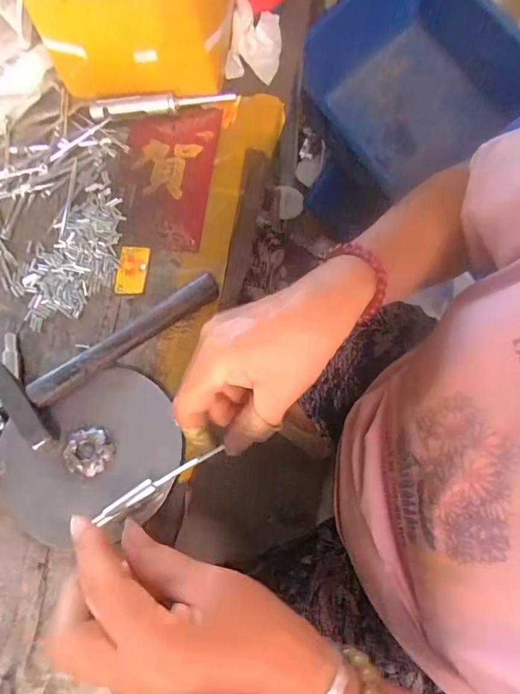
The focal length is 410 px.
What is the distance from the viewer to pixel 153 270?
1.189 ft

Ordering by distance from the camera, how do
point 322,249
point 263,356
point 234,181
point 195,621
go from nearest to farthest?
1. point 195,621
2. point 263,356
3. point 234,181
4. point 322,249

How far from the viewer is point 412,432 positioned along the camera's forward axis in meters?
0.306

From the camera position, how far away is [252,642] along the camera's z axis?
0.209 m

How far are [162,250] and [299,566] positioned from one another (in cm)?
35.3

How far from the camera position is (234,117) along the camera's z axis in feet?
1.393

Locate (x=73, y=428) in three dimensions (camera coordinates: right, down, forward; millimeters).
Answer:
(-133, 60, 300)

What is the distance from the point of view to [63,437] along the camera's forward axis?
11.64 inches

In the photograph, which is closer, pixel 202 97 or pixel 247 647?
pixel 247 647

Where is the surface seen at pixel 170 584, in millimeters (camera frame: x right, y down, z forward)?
(-50, 135, 220)

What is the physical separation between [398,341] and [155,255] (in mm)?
300

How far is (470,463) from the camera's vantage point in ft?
0.835

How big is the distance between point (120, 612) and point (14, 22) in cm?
54.2

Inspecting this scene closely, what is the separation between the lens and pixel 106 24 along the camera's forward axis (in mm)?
372

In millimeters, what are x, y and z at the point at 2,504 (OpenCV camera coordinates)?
(-177, 110, 286)

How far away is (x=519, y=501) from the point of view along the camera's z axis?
0.222m

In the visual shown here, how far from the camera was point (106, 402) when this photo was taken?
1.011 ft

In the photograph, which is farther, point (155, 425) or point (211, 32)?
point (211, 32)

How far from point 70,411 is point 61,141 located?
26.4cm

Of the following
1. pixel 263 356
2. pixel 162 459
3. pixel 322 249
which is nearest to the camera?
pixel 263 356

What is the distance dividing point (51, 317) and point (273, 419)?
21.0cm

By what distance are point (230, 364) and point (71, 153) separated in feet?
0.957

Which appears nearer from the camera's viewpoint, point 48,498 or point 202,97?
point 48,498
